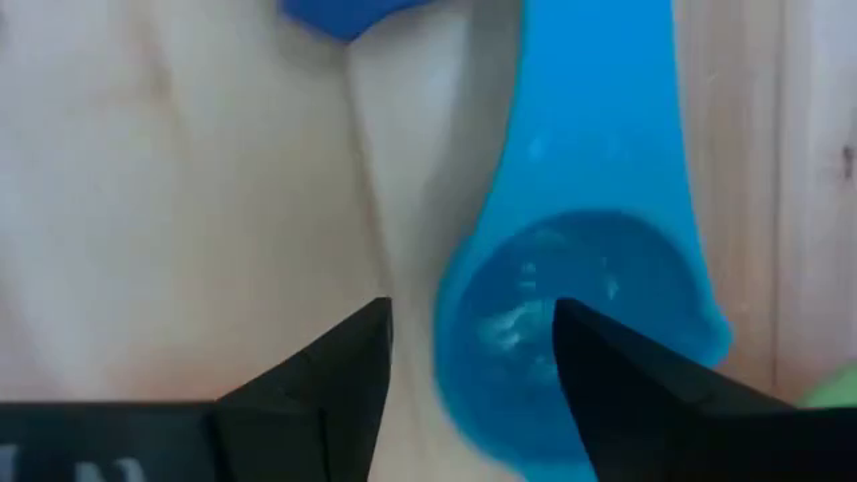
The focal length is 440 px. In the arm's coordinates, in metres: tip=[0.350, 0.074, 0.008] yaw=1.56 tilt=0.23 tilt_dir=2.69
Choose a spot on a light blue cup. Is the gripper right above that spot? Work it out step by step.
Light blue cup: pixel (516, 315)
Going straight down, the gripper lands at: (479, 317)
Gap right in the image: about 0.009 m
Gap up in the image: about 0.000 m
Image right, in the arm's axes = (cos(yaw), sin(yaw)) = (cos(1.56), sin(1.56)) = (0.011, 1.000)
Image up, in the arm's axes = (-sin(yaw), cos(yaw)) = (-1.000, 0.011)
Move = gap right * image right + gap up * image up = 0.009 * (0.011, 1.000) + 0.000 * (-1.000, 0.011) = (0.000, 0.009) m
Goal = tip + move = (0.350, 0.074) + (0.000, 0.009) = (0.350, 0.083) m
Distance to move = sqrt(0.000^2 + 0.009^2) = 0.009 m
Lined up (within 0.02 m)? 0.009 < 0.02, so yes
